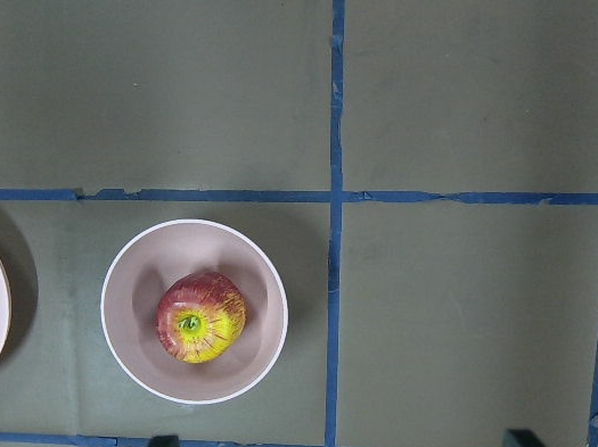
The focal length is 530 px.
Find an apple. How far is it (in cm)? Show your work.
Position in the image: (201, 311)
Endpoints: (166, 350), (233, 283)
Span in pixels = sqrt((233 - 166)^2 + (350 - 283)^2) = 95 px
Physical span ≈ 7.5 cm
Distance from the camera = focal length * physical span / span in pixels = 530 * 7.5 / 95 = 41.8 cm
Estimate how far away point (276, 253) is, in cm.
47.3
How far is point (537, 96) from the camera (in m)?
0.437
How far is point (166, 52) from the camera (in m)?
0.453
